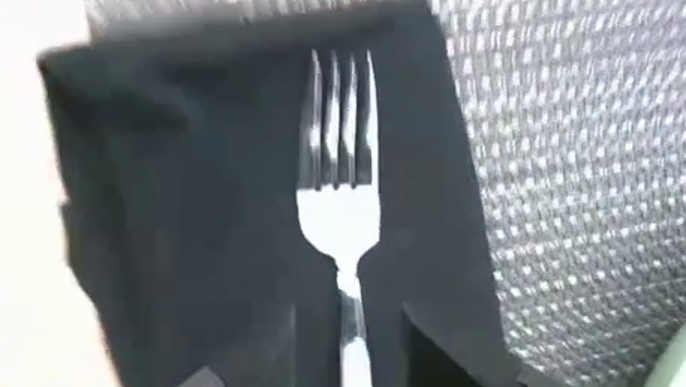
If I want the jaws centered on the fork at (342, 222) vertically in the wrist view, how far up or down do I go? I need it in millimeters. -> Up 6 mm
After going 130 mm forward, am I still short of the fork at (342, 222)? Return a boolean. -> False
